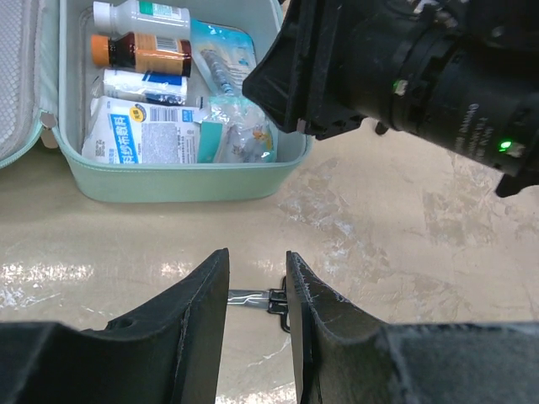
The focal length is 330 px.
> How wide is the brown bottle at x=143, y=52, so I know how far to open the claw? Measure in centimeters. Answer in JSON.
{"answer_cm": 3.9}
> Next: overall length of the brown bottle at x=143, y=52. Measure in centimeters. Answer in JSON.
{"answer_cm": 9.8}
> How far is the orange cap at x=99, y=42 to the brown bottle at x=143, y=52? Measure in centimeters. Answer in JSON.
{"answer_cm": 4.3}
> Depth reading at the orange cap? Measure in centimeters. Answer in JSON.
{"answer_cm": 33.1}
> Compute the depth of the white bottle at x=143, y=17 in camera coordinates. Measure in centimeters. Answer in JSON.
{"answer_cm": 35.5}
